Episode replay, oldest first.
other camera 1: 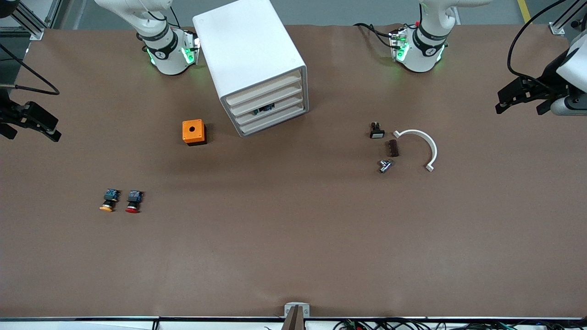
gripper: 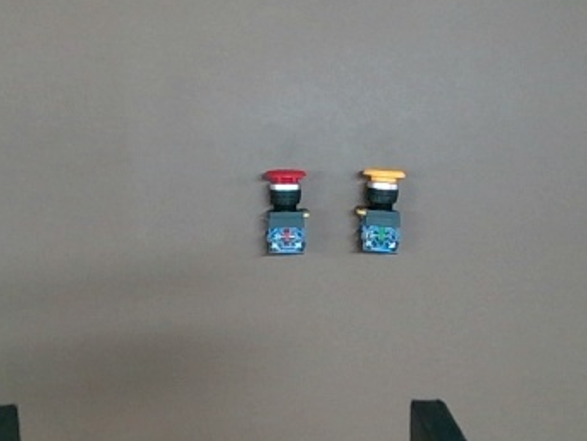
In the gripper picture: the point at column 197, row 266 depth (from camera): 63.3 cm
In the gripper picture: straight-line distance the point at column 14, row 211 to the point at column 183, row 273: 17.1 cm
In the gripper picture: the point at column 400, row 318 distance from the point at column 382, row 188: 13.0 cm
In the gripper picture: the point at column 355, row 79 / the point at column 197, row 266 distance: 23.4 cm
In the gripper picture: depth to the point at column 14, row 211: 61.7 cm
